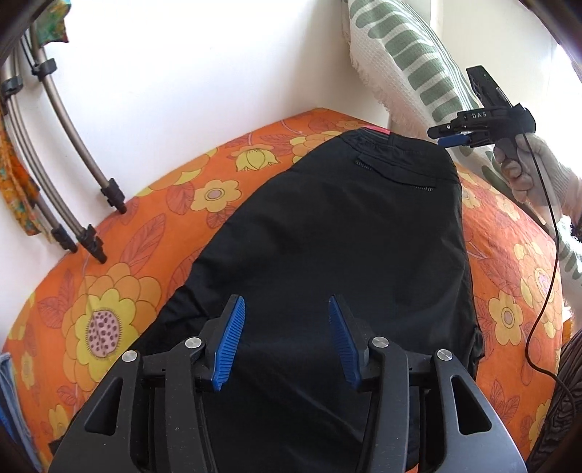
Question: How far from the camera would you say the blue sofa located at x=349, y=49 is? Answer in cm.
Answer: I can't spot any blue sofa.

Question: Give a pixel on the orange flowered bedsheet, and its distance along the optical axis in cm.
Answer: x=120, y=291, 18.7 cm

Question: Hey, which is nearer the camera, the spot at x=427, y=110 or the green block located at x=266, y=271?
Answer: I can't tell, because I don't see any green block.

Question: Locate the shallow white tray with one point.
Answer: I don't see the shallow white tray anywhere in the frame.

